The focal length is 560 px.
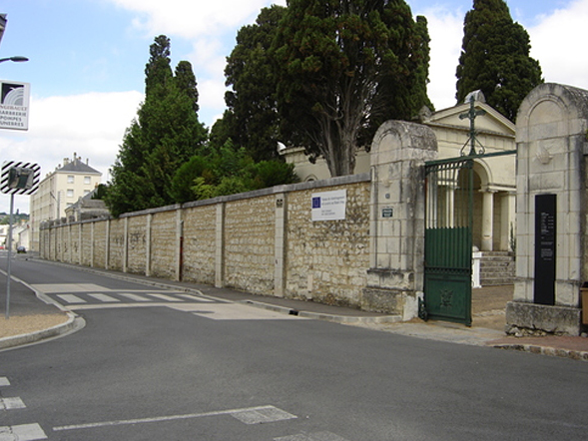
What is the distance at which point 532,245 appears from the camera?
10082mm

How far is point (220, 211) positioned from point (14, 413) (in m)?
16.9

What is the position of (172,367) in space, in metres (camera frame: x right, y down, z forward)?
(-1.53, 1.85, 7.03)

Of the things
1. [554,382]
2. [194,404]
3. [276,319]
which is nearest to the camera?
[194,404]

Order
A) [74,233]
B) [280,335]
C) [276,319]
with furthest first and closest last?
[74,233] → [276,319] → [280,335]

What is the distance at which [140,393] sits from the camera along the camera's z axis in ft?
18.9

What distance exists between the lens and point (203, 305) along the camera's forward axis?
50.4 feet

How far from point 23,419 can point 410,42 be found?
24.0 metres

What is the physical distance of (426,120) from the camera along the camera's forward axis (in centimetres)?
2544

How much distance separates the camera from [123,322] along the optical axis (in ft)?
37.3

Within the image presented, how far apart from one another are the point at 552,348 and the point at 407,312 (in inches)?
176

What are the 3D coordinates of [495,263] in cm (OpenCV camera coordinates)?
(791, 170, 2202)

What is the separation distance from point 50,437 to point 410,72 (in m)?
24.1

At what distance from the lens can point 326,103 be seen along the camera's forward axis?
2546 centimetres

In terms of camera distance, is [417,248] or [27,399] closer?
[27,399]

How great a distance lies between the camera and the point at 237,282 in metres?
20.6

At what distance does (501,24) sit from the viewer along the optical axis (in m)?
34.4

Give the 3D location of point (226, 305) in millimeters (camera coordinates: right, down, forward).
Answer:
(-1923, 2417, 15870)

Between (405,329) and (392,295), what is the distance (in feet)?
4.77

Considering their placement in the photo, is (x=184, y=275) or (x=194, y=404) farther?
(x=184, y=275)

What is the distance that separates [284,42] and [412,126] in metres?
14.5

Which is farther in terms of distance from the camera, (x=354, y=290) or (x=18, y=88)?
(x=354, y=290)

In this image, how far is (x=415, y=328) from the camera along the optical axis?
11.7 meters
